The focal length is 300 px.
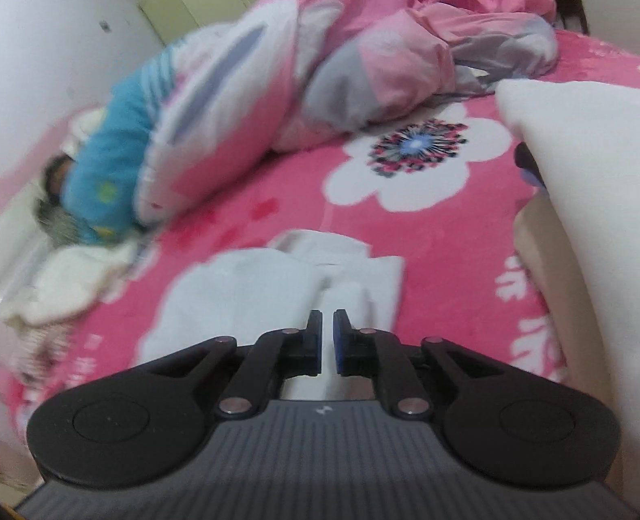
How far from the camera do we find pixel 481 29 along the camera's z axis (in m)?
0.373

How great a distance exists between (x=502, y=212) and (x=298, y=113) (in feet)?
1.214

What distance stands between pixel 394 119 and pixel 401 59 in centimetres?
10.1

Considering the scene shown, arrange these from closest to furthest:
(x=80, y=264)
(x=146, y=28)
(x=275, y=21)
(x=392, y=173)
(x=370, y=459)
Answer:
(x=370, y=459) < (x=392, y=173) < (x=275, y=21) < (x=80, y=264) < (x=146, y=28)

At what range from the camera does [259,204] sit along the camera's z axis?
0.456 metres

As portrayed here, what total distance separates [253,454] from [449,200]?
0.868ft

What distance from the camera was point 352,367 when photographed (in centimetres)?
9.0

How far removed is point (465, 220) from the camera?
0.232 meters

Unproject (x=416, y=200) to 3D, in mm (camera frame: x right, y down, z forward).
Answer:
(94, -57, 281)

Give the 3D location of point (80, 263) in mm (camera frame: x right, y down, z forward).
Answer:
(-575, 12, 564)

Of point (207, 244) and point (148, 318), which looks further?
point (207, 244)

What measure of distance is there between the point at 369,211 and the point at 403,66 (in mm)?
241

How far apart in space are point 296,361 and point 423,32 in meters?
0.481

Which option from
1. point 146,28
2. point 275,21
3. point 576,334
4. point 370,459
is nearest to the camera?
point 370,459

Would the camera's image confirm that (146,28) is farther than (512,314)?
Yes

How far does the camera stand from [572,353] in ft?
0.359

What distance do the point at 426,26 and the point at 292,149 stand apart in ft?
1.054

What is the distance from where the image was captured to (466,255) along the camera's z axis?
0.206 meters

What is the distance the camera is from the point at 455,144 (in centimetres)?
32.2

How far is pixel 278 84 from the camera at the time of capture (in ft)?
1.400

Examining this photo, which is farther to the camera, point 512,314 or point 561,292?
point 512,314

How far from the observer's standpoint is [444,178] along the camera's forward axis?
0.934 feet

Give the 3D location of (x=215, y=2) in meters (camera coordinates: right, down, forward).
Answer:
(-0.809, -1.935, 1.566)
